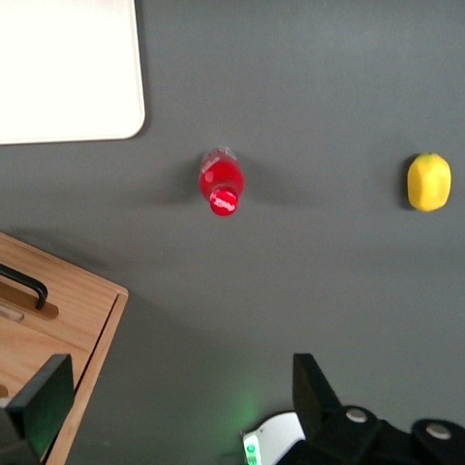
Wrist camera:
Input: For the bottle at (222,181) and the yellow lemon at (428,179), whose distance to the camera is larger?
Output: yellow lemon
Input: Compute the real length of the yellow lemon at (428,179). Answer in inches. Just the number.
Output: 3.1
